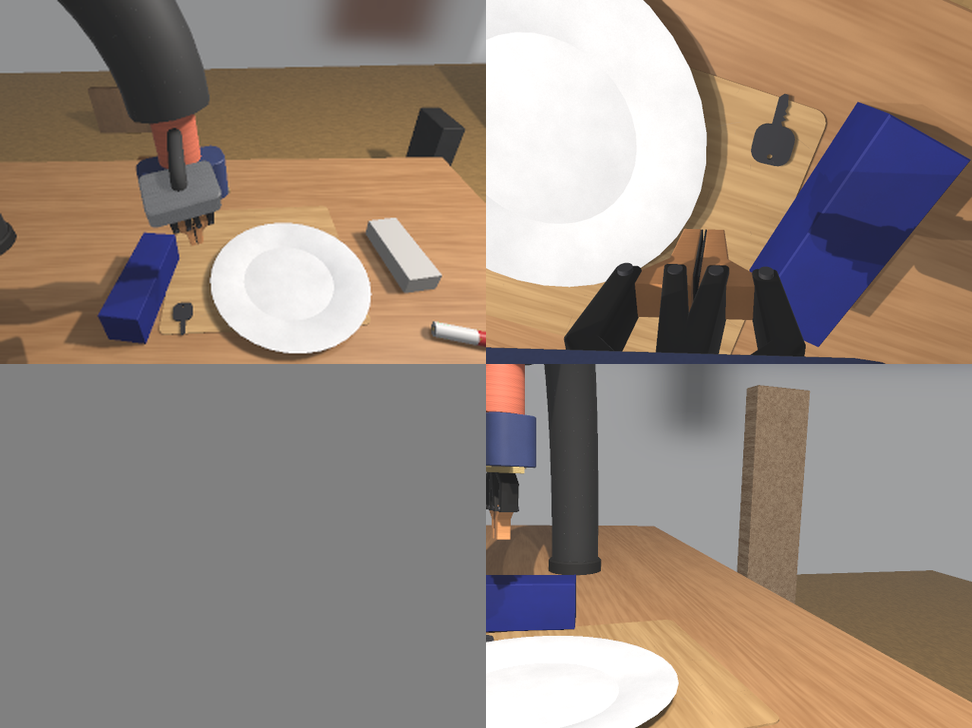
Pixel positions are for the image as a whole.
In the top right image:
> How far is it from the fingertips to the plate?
14.7 cm
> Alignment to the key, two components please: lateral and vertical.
3.9 cm right, then 1.5 cm up
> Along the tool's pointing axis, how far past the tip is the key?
11.1 cm
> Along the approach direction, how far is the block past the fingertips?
5.8 cm
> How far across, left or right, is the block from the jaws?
8.0 cm right
